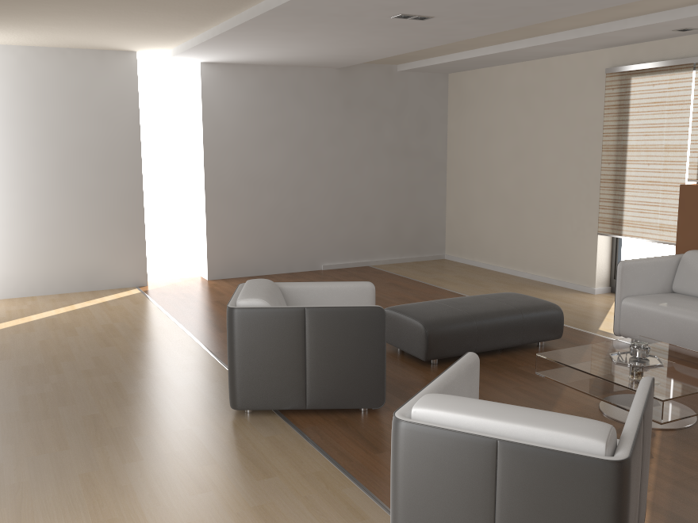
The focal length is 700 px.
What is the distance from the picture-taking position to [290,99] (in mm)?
8451

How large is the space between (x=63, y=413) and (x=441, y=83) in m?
6.86

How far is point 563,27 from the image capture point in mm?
6286

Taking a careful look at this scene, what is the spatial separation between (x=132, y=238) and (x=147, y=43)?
2.15 metres

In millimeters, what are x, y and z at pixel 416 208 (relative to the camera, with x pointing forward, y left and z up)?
(9509, -903, 712)

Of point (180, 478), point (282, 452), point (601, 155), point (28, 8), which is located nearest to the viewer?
point (180, 478)

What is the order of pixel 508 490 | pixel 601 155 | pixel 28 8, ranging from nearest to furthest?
pixel 508 490
pixel 28 8
pixel 601 155

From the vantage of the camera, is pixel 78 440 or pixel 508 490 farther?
pixel 78 440

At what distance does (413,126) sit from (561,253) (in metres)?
2.69

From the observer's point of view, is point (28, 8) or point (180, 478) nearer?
point (180, 478)

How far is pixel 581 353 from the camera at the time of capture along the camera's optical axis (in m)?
4.32

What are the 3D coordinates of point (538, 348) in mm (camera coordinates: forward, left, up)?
(5498, -1466, -673)

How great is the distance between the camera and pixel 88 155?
748 centimetres

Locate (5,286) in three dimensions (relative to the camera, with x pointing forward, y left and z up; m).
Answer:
(7.28, 3.59, -0.26)

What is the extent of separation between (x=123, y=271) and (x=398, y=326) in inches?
153

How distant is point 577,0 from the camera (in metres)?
4.71

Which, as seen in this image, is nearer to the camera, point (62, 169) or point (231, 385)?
point (231, 385)

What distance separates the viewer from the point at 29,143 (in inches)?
283

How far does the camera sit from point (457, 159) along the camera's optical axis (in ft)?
30.9

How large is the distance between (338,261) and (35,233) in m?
3.62

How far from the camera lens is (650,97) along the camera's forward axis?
6669 mm

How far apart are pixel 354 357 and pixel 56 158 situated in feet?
15.8

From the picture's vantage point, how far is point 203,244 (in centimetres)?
834
